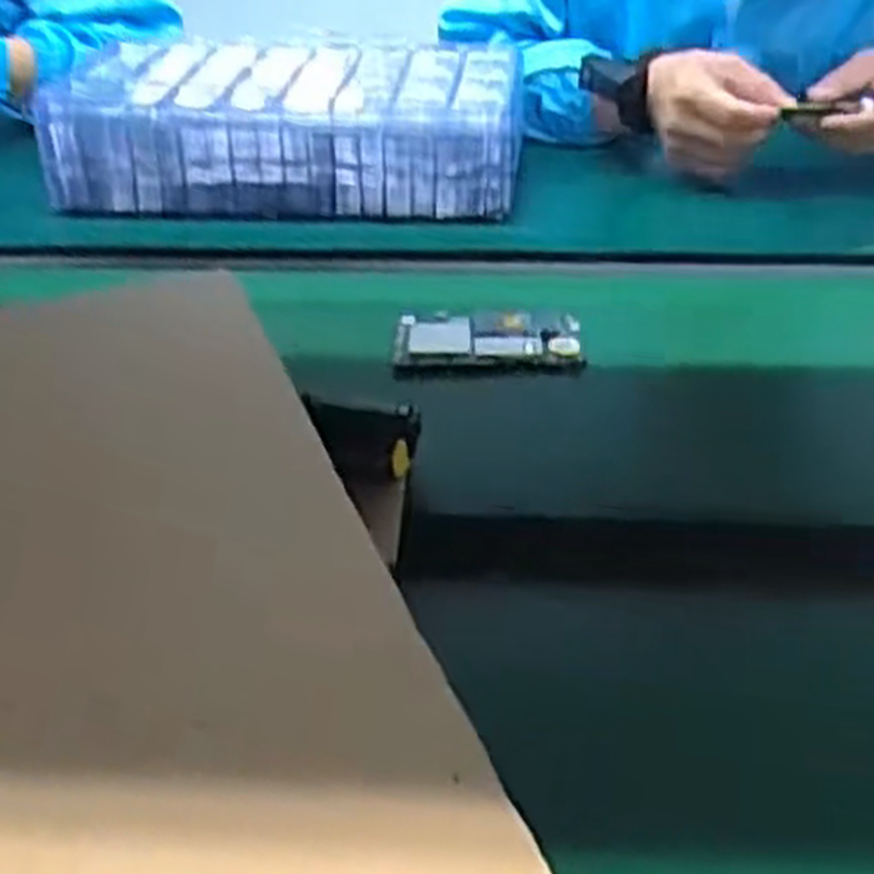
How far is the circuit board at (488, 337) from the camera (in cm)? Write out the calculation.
Edges: (393, 341), (581, 340)
Real span ≈ 12.4 cm
Apparent span = √((581 − 393)² + (341 − 340)²) = 188 px
Focal length ≈ 1140 px
Distance from the camera = focal length × real span ÷ apparent span = 1140 × 12.4 ÷ 188 = 75.2 cm
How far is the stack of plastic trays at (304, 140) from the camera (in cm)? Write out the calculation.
Edges: (33, 125), (521, 134)
Real span ≈ 42.5 cm
Apparent span = √((521 − 33)² + (134 − 125)²) = 488 px
Distance from the camera = focal length × real span ÷ apparent span = 1140 × 42.5 ÷ 488 = 99.3 cm
